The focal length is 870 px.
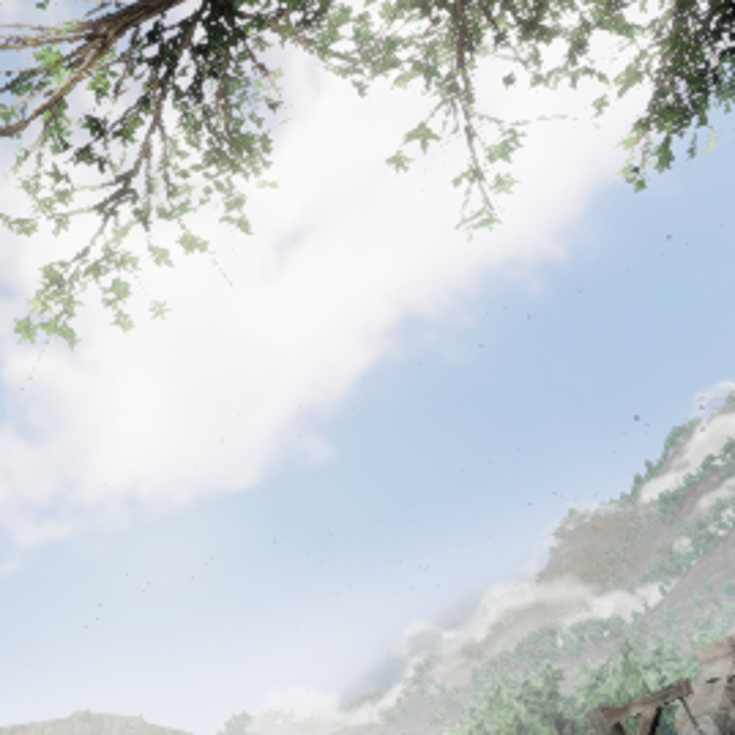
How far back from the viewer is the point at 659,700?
38.4 ft

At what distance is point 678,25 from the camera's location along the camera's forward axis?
362 cm

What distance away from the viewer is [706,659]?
19.7 metres

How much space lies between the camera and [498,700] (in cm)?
4609

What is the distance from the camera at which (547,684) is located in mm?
48363

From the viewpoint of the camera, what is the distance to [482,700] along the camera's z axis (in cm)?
4826
